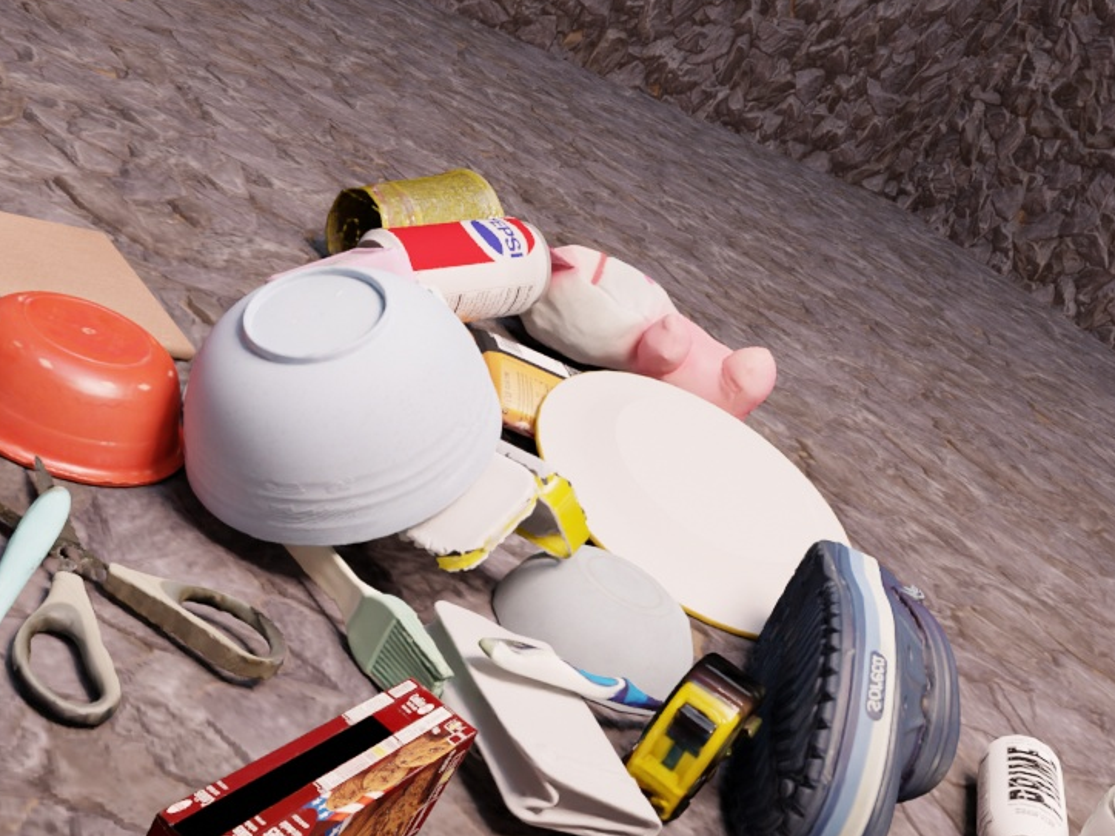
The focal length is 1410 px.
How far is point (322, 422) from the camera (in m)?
0.606
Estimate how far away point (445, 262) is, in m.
0.947
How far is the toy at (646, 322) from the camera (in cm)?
107.7
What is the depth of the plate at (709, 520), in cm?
87.7
